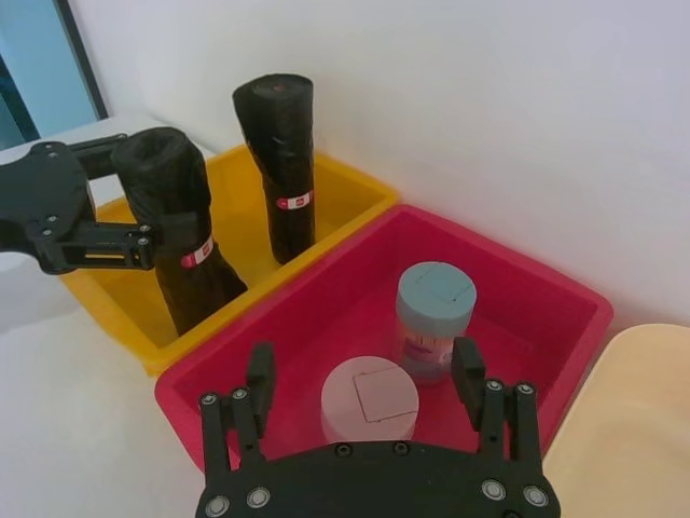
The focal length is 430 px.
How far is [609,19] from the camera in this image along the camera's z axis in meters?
0.220

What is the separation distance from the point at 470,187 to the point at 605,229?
0.099 meters

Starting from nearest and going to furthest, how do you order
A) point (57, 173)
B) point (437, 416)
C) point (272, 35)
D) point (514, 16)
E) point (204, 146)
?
point (57, 173) → point (514, 16) → point (437, 416) → point (272, 35) → point (204, 146)

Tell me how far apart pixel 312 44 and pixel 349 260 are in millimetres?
195

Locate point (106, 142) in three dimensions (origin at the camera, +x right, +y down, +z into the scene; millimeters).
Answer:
(-143, -69, 249)

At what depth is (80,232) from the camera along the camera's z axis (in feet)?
0.682

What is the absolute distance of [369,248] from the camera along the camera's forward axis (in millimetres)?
336

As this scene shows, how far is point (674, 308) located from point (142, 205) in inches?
13.20

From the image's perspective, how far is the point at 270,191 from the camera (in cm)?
34.2

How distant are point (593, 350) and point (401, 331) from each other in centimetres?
11.4

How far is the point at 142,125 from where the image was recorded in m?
0.604

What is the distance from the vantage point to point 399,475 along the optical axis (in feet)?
0.333

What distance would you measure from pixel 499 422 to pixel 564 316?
196mm

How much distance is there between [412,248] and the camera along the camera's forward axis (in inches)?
14.26

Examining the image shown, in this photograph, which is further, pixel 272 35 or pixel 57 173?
pixel 272 35

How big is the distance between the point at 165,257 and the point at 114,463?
0.446ft

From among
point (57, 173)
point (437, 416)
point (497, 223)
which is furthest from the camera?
point (497, 223)

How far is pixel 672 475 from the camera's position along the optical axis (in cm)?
26.1

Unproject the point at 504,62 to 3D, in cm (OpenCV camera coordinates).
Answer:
(10.0, -12.6, 26.8)

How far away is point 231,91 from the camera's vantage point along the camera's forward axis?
0.475 meters

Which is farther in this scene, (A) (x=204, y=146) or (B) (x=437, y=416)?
(A) (x=204, y=146)

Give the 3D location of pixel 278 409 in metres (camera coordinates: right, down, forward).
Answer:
(-0.047, 0.104, 0.293)

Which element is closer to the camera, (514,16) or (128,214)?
(514,16)
